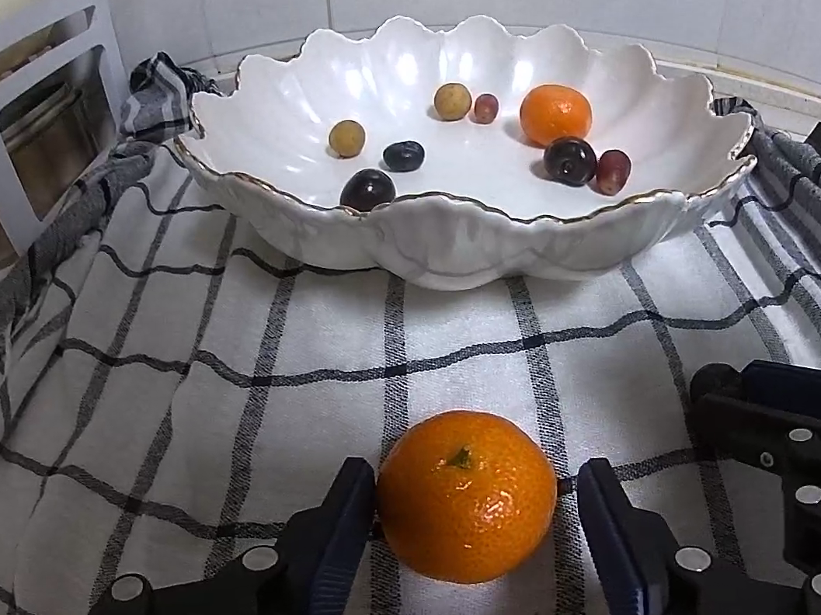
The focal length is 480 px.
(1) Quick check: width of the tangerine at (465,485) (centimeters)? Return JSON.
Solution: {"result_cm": 4.5}
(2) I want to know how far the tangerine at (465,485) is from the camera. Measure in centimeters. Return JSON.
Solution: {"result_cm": 10.9}
